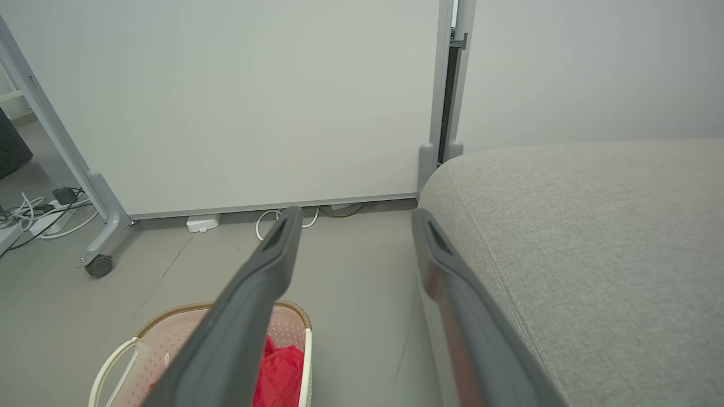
Distance (the point at x=198, y=255, the seat located at x=594, y=237): 35.0 inches.
range to the seat located at x=594, y=237: 10.4 inches.
distance camera to the basket located at x=170, y=322: 18.3 inches.
closer to viewer the point at x=588, y=178 vs the point at x=258, y=86: The point at x=588, y=178.
closest to lens, the point at x=104, y=218 or the point at x=154, y=308: The point at x=154, y=308.
